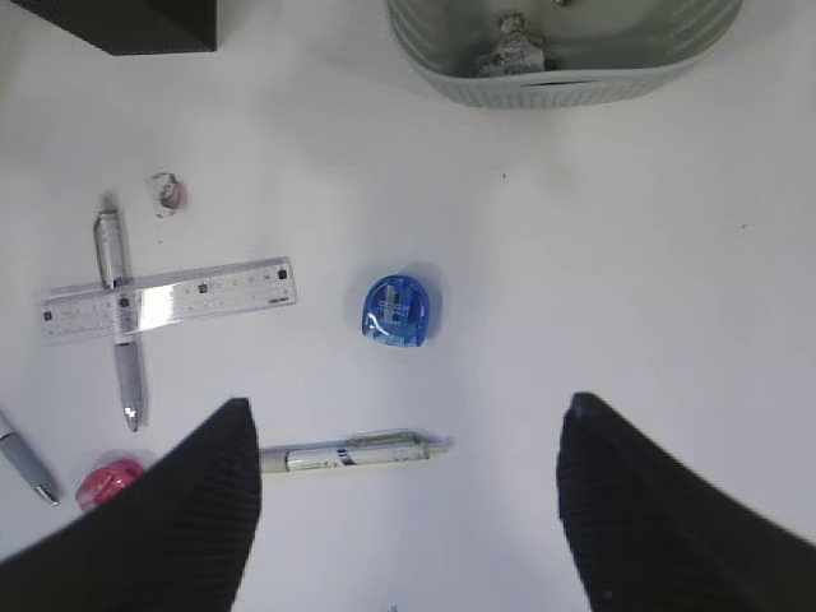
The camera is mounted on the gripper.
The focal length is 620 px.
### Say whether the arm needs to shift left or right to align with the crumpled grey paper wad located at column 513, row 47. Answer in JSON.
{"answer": "right"}

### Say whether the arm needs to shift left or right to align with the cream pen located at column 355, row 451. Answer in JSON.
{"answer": "left"}

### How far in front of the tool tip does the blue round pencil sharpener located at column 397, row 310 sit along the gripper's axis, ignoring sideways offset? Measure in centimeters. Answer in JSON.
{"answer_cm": 21.2}

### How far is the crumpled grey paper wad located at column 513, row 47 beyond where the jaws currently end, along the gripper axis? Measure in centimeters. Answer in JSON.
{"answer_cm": 25.9}

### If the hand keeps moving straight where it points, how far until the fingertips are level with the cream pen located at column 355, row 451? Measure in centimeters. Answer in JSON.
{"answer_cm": 19.1}

